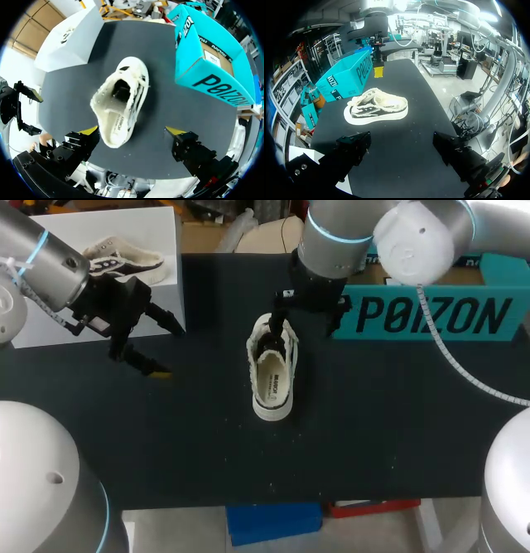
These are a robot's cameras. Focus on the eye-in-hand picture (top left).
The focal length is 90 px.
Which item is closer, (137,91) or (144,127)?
(137,91)

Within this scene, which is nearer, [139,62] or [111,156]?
[139,62]

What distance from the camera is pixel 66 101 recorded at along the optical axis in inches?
11.67

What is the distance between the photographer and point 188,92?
0.241 meters

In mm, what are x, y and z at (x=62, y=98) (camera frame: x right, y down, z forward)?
(-308, 2, 302)

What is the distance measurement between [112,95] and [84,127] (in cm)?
17.4

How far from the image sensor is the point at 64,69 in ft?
1.062

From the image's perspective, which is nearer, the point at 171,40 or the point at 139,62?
the point at 139,62

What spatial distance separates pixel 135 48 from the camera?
0.285 meters

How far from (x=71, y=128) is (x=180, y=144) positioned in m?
0.370

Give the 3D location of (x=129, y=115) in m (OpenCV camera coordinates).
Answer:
(-0.005, 0.034, 0.163)

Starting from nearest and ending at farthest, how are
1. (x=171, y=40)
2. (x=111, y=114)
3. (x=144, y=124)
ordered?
(x=111, y=114), (x=144, y=124), (x=171, y=40)

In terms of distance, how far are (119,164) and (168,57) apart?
0.409m

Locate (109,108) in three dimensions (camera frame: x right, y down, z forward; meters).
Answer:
(-0.051, 0.026, 0.197)

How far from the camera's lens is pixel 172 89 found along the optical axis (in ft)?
0.819

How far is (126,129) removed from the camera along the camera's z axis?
0.186 m

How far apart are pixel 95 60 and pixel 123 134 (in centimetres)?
28.5

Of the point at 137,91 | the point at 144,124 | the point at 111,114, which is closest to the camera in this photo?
the point at 137,91

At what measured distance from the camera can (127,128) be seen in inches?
7.24

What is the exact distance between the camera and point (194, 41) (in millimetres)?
115

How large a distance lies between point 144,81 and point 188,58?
124 mm

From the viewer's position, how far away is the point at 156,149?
0.231m

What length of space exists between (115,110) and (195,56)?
201 mm
